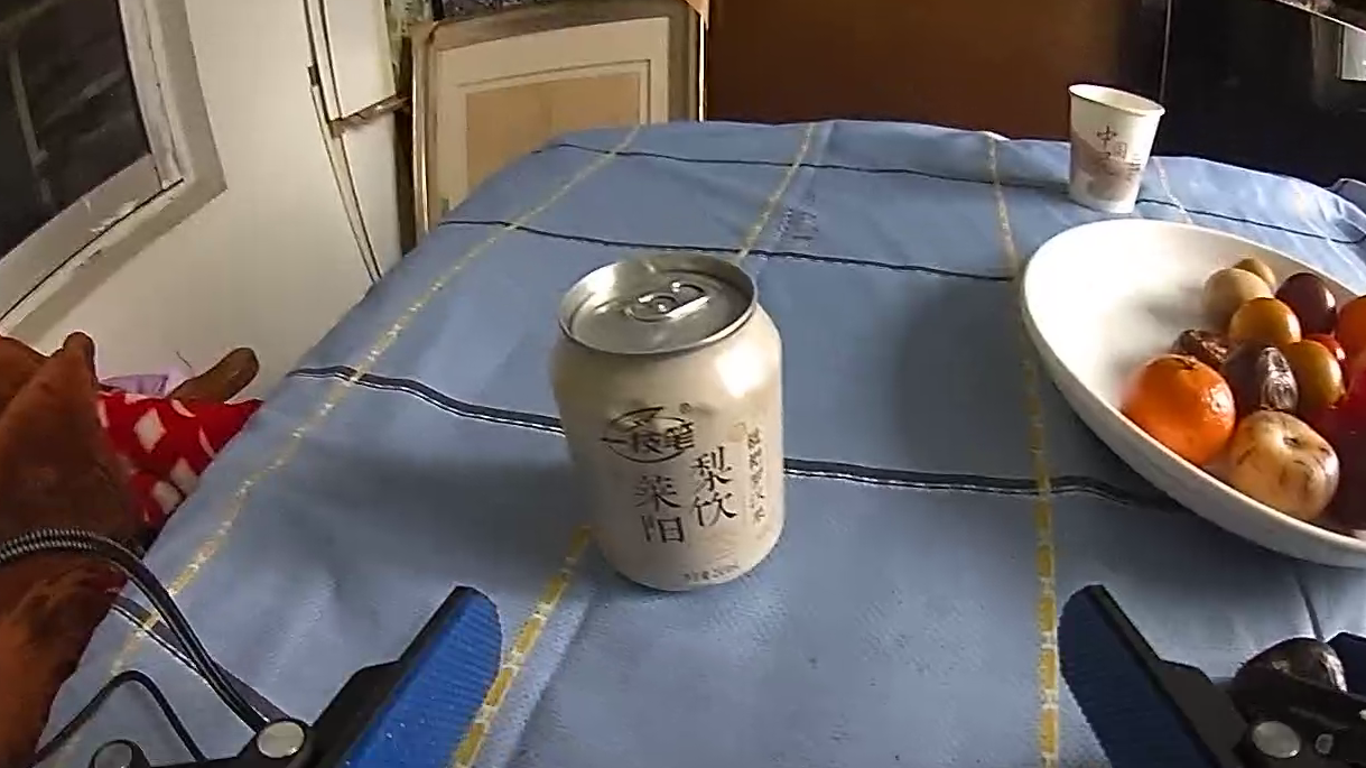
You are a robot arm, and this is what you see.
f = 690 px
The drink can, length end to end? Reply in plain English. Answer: 10.3 centimetres.
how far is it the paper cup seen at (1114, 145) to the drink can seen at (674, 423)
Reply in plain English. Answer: That's roughly 41.3 centimetres.
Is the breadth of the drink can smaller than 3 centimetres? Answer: No
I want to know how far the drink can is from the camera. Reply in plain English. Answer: Maybe 16.8 centimetres.
